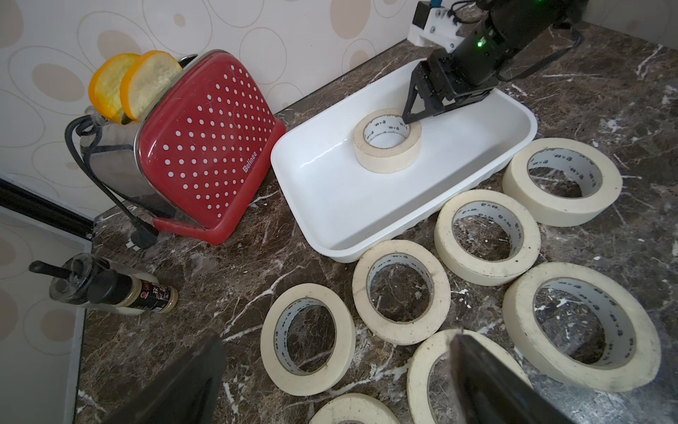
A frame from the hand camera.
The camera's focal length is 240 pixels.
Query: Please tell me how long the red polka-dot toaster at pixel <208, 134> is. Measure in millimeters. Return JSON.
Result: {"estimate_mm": 309}
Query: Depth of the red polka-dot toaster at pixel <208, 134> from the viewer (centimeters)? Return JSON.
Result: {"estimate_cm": 34.7}
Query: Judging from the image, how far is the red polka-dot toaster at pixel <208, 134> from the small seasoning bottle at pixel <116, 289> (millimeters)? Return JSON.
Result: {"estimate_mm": 224}
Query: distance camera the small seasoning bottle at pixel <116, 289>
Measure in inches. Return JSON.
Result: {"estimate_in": 12.0}
